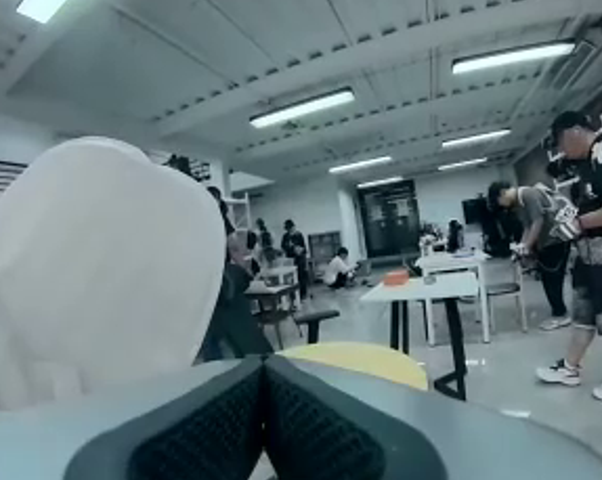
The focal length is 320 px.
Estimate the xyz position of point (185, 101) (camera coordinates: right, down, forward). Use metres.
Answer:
(-1.325, -1.594, 3.259)

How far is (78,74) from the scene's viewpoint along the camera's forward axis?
7.408 feet

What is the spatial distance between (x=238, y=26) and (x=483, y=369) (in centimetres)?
329.6

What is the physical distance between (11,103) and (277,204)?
4.158 m

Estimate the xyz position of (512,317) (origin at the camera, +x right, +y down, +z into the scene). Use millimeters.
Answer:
(2328, 894, 3199)

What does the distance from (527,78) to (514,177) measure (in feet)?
8.287

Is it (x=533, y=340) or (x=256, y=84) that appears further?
(x=256, y=84)

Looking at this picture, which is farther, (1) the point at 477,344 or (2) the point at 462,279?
(1) the point at 477,344

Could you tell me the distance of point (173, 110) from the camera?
339.2 centimetres

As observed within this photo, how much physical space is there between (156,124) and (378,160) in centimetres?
362.5

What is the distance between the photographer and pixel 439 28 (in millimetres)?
2360

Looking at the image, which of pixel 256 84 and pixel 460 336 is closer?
pixel 460 336

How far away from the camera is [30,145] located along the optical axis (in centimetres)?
519.1

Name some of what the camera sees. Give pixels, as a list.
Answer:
- cushion [91, 271]

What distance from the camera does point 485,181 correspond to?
5524mm

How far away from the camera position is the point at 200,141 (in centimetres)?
441.8

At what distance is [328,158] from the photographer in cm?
520.6

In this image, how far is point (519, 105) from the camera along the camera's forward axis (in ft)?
14.514
